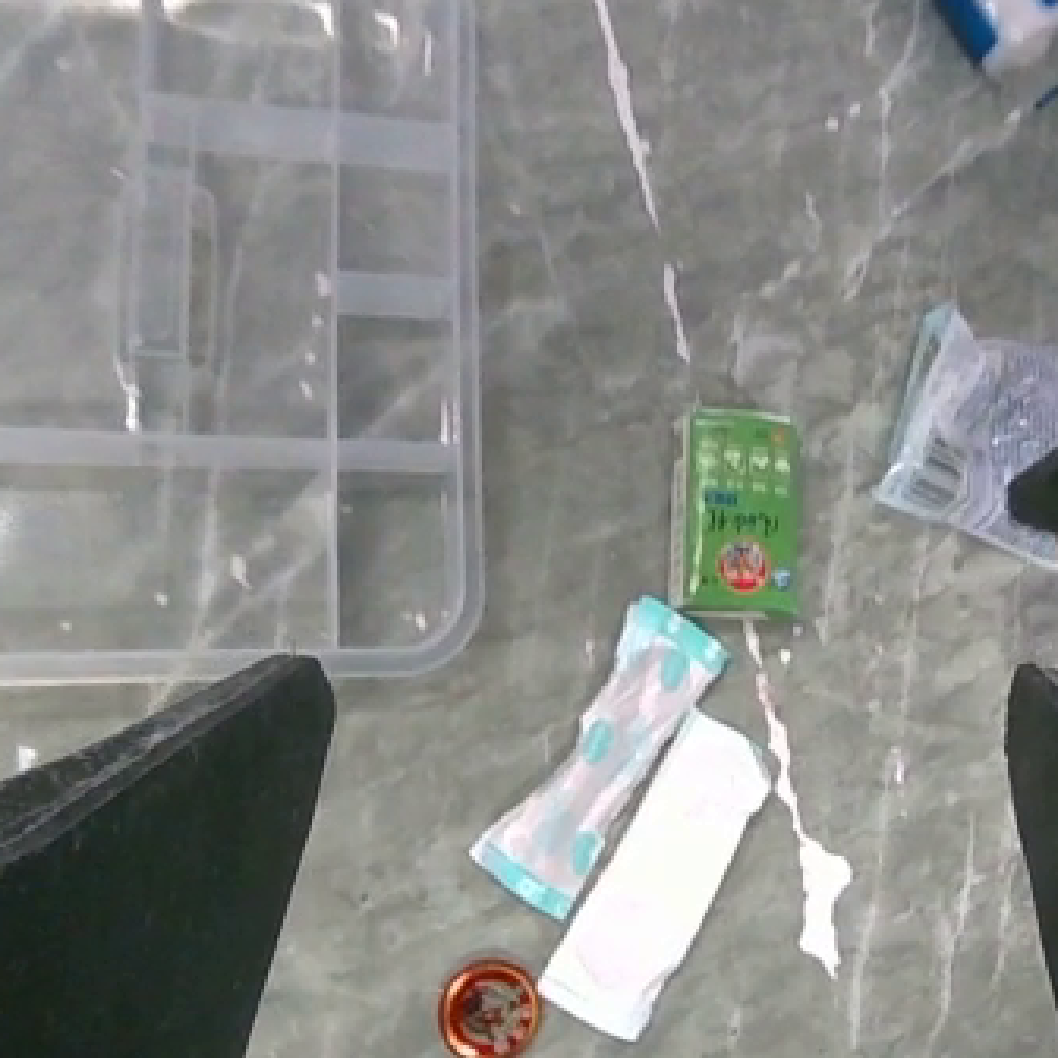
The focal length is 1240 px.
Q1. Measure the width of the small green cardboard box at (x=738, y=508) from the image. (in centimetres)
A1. 3.4 cm

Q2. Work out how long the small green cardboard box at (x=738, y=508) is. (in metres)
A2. 0.059 m

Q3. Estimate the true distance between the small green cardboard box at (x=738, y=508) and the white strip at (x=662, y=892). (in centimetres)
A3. 10.7 cm

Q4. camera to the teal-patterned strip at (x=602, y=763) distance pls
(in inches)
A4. 13.1 in

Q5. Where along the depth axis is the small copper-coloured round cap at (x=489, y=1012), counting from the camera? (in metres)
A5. 0.316 m

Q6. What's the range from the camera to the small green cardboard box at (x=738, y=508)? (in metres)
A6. 0.346 m

